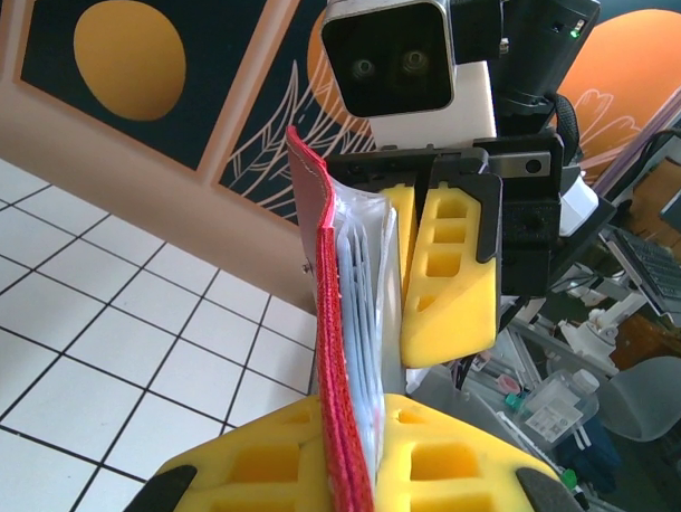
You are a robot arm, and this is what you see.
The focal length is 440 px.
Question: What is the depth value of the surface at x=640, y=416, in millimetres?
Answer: 1463 millimetres.

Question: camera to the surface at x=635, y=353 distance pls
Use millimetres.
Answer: 3412 millimetres.

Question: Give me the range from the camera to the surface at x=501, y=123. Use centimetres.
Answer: 23.6 centimetres.

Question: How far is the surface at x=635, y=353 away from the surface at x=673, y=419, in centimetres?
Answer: 244.0 centimetres.

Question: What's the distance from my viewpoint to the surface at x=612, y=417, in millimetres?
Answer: 1393 millimetres.

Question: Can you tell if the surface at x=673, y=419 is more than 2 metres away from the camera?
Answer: No.

